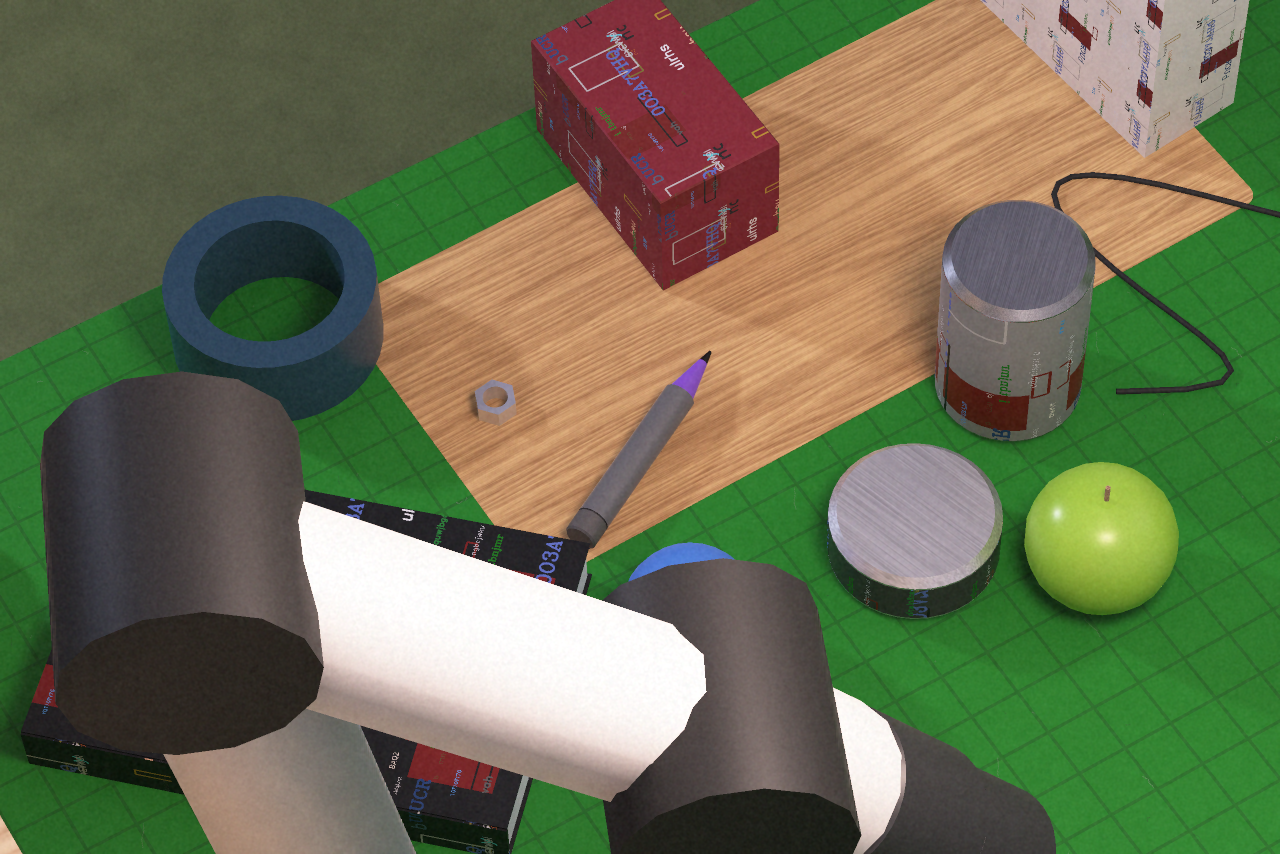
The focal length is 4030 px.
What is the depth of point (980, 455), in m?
2.018
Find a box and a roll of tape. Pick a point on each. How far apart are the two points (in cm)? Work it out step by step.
Box: at (656, 137), depth ≈ 204.3 cm
Roll of tape: at (266, 253), depth ≈ 207.3 cm
Offset across the image ≈ 20.8 cm
Depth offset = 207.3 - 204.3 = 3.0 cm
Straight-line distance = sqrt(offset across the image^2 + depth offset^2) = sqrt(20.8^2 + 3.0^2) = 21.0 cm
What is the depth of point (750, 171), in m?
2.043
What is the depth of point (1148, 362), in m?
2.048
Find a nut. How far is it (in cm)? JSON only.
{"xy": [492, 393], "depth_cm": 204.0}
